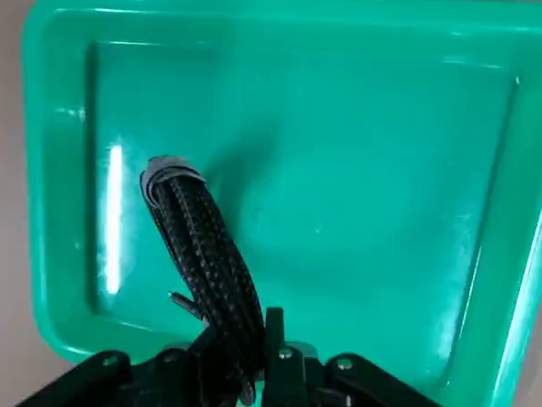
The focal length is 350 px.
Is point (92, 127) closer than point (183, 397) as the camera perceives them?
No

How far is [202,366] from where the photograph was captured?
0.108m

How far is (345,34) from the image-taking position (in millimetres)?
201

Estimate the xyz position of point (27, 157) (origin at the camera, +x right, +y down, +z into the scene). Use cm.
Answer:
(-16.9, -3.2, 24.2)

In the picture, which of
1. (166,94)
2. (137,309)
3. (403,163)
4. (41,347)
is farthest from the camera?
(41,347)

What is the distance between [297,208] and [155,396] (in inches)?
6.53

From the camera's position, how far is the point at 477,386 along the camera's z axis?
220 mm

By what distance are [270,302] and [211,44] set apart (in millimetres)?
182

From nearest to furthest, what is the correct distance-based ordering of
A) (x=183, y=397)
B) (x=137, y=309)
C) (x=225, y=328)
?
1. (x=183, y=397)
2. (x=225, y=328)
3. (x=137, y=309)

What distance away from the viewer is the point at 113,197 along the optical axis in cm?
26.8

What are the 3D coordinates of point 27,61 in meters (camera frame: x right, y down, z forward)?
(-0.160, -0.093, 0.228)

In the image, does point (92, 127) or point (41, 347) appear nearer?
point (92, 127)

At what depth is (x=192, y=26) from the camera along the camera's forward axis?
0.217 m

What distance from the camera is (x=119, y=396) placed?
0.314ft

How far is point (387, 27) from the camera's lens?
190mm

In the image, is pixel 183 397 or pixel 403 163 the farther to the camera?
pixel 403 163

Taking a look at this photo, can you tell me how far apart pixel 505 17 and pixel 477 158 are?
76 mm

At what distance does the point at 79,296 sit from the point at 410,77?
0.960 ft

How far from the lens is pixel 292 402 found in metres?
0.081

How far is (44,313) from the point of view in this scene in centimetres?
26.5

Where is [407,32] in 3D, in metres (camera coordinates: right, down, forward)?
(0.075, -0.094, 0.191)

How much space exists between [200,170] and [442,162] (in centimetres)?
16.0

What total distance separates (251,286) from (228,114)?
136 mm
